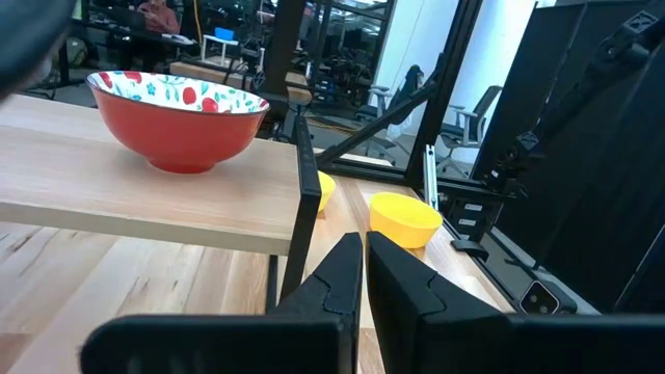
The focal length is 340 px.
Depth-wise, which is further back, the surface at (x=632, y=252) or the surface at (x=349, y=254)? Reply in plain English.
Measured from the camera, the farther of the surface at (x=632, y=252) and the surface at (x=349, y=254) is the surface at (x=632, y=252).
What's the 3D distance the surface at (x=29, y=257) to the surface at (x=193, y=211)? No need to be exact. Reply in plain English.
The surface at (x=193, y=211) lies at a distance from the surface at (x=29, y=257) of about 26 cm.
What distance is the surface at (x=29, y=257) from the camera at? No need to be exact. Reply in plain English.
Along the camera's viewing axis, the surface at (x=29, y=257) is 33 cm out.
